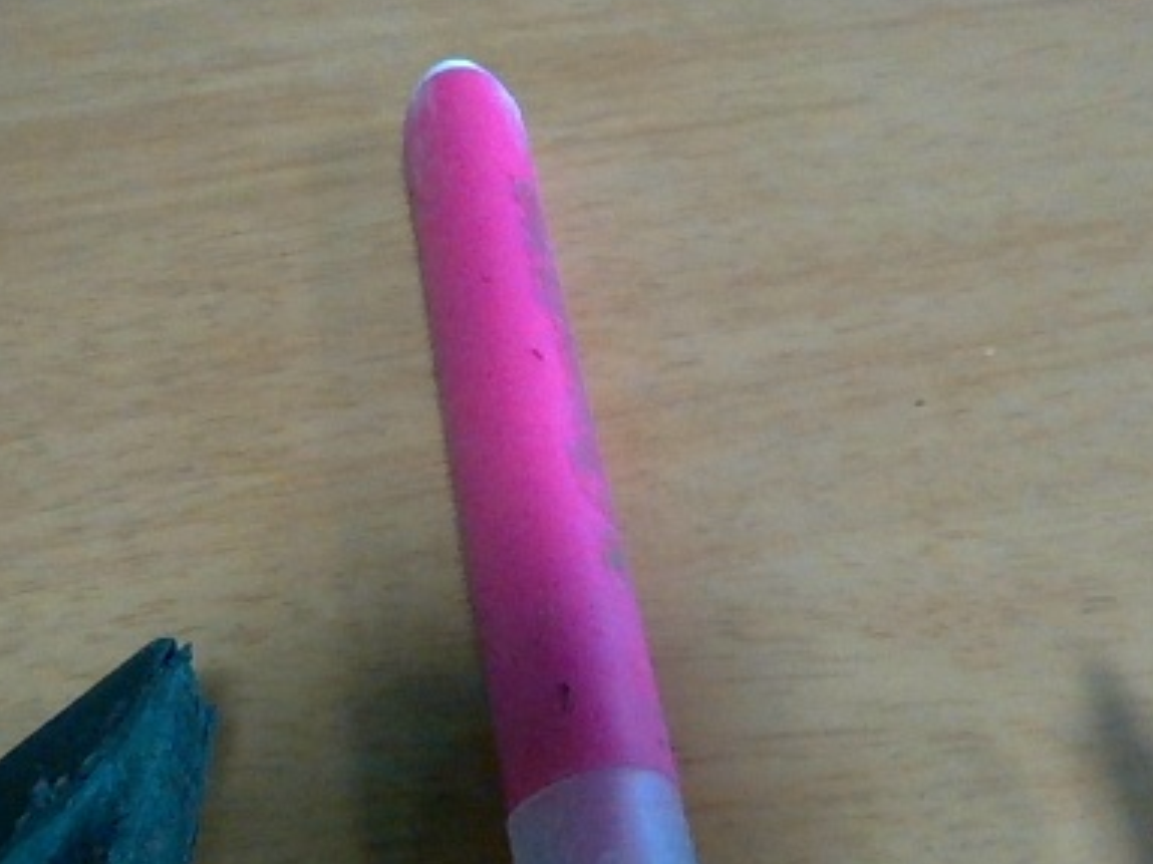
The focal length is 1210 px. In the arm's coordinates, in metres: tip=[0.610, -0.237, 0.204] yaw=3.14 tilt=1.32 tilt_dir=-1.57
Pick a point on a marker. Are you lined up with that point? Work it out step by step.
Marker: pixel (537, 495)
Going straight down, the gripper lands at: (664, 725)
Gap right in the picture ≈ -0.011 m
Gap up in the picture ≈ 0.024 m
Picture right, in the arm's axes = (cos(yaw), sin(yaw)) = (cos(3.14), sin(3.14)) = (-1.000, 0.002)
Picture up, in the arm's axes = (-sin(yaw), cos(yaw)) = (-0.002, -1.000)
Move = gap right · picture right + gap up · picture up = -0.011 · (-1.000, 0.002) + 0.024 · (-0.002, -1.000) = (0.011, -0.024) m
Target = tip + move = (0.610, -0.237) + (0.011, -0.024) = (0.621, -0.261) m
Length of the move = √(0.011² + (-0.024)²) = 0.026 m
Lined up (within 0.02 m)? 0.026 ≥ 0.02, so no
